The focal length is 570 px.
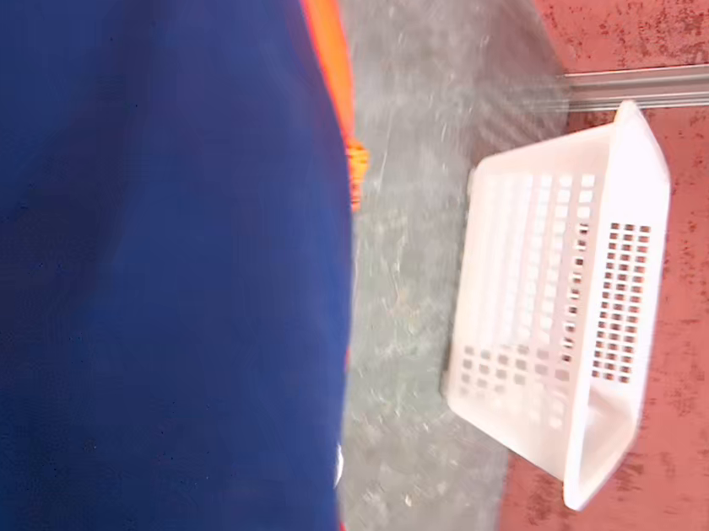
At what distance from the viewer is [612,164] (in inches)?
16.20

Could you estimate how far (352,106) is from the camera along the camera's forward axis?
1.079ft

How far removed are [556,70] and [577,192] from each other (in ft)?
1.009

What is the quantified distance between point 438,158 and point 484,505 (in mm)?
380

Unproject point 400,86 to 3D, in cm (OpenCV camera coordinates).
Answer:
(2.6, -10.7, 37.7)

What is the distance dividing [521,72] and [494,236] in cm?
18.9

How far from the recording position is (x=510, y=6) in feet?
1.749

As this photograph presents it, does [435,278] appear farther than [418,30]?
Yes

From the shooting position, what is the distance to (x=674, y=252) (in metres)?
0.738

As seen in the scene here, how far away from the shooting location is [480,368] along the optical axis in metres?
0.474

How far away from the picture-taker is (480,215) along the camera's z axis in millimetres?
490

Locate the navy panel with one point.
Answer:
[35,276]

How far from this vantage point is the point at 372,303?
37.9 centimetres

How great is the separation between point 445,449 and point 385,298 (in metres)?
0.195

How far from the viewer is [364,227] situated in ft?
1.172

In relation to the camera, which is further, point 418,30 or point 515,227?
point 515,227

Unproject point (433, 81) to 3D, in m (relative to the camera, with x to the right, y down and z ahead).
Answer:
(0.051, -0.121, 0.419)
